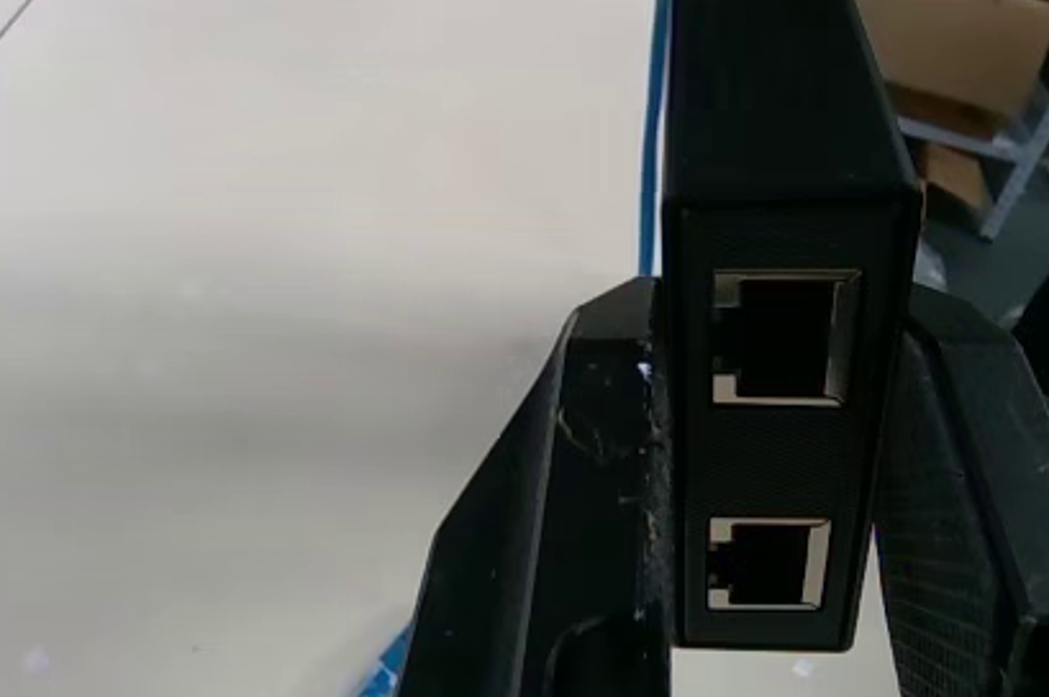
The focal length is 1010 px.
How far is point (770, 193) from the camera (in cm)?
7.6
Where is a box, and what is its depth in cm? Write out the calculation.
Position in the image: (780, 257)
Endpoints: (659, 306), (903, 312)
Apparent size = sqrt((903 - 659)^2 + (312 - 306)^2) = 244 px
Actual size ≈ 1.9 cm
Depth = focal length * actual size / apparent size = 1010 * 1.9 / 244 = 7.9 cm
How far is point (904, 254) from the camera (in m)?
0.078
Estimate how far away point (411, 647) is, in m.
0.060
